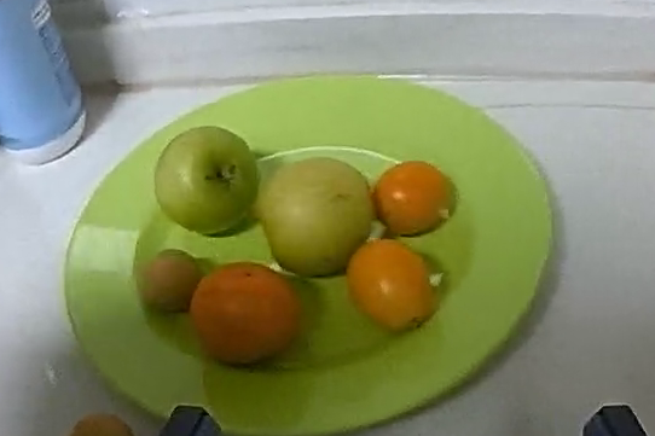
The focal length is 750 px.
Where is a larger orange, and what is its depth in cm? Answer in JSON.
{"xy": [245, 312], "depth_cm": 27.5}
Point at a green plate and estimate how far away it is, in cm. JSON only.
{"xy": [346, 371], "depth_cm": 28.2}
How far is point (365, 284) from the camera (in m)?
0.290
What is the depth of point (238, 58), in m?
0.441
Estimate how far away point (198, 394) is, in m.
0.274
